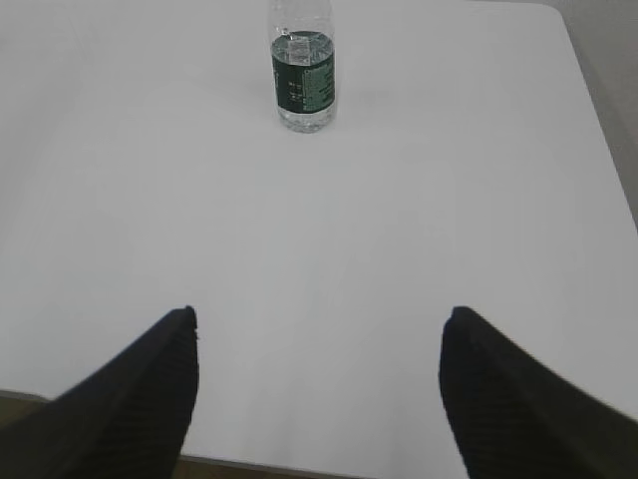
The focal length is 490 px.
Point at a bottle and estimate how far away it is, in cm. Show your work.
Pixel: (302, 74)
Endpoints: (272, 68), (335, 63)
Size in pixels = √((335 - 272)² + (68 - 63)²) = 63 px
Real size ≈ 6.0 cm
Distance from the camera = focal length · real size / size in pixels = 490 · 6.0 / 63 = 46.7 cm
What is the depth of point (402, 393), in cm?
33.6
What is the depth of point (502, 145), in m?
0.486
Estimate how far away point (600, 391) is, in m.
0.335
